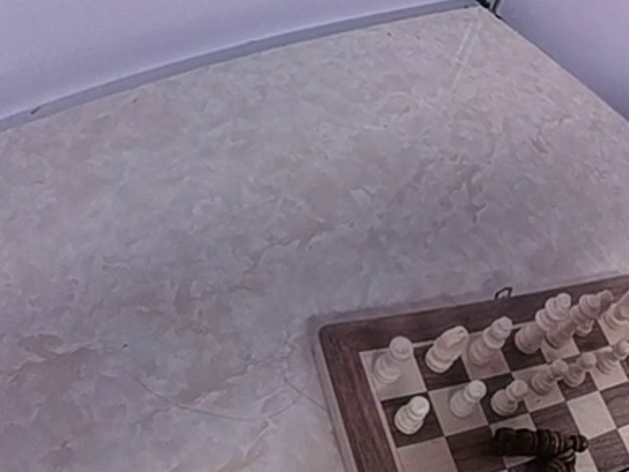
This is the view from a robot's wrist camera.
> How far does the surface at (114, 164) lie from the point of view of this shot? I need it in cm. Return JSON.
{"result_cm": 42.6}
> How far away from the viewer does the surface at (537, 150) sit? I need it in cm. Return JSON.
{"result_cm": 54.3}
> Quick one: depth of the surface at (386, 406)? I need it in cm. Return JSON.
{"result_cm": 31.8}
